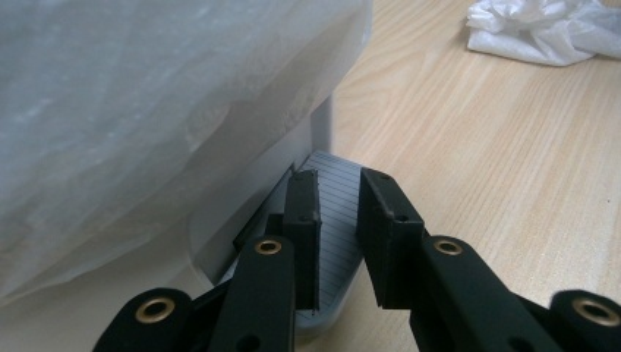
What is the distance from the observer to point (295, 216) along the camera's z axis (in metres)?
0.075

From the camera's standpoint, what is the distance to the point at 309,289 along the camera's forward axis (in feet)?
0.246

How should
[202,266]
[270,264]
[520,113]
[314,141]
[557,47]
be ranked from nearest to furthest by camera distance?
[270,264] → [202,266] → [314,141] → [520,113] → [557,47]

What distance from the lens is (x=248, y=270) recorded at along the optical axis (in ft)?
0.197

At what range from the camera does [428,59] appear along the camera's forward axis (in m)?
0.229

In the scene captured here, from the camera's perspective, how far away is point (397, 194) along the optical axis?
0.083 metres

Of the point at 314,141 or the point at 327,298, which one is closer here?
the point at 327,298

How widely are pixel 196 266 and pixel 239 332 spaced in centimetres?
4.2

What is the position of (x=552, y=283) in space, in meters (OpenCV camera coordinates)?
(0.092, 0.041, 0.120)

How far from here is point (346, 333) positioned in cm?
11.5

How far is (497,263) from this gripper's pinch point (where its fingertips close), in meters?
0.072

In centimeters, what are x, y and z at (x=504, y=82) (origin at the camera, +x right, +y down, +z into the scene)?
(12.5, -6.0, 20.3)

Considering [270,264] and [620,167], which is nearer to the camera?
[270,264]

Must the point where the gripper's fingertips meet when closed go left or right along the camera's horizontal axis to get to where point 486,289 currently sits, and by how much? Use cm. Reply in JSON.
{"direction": "right", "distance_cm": 2.1}

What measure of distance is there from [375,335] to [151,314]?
8.4 cm

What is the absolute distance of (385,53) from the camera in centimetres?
23.9

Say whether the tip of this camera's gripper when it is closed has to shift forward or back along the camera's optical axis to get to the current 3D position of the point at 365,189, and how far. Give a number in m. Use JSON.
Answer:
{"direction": "back", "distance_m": 0.020}

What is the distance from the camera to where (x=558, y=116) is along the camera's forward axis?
0.179m

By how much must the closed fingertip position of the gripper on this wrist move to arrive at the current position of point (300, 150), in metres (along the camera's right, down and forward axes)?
(-0.013, -0.017, 0.006)

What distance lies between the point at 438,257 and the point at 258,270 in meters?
0.036

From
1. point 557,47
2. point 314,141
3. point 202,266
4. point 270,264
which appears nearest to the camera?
point 270,264

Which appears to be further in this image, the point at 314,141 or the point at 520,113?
the point at 520,113

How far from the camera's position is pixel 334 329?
0.116 metres

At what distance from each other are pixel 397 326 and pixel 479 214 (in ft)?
0.210

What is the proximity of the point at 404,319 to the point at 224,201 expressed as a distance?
0.261ft

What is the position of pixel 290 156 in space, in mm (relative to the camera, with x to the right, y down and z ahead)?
(-7, -7, 114)

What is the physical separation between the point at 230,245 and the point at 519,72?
0.217 m
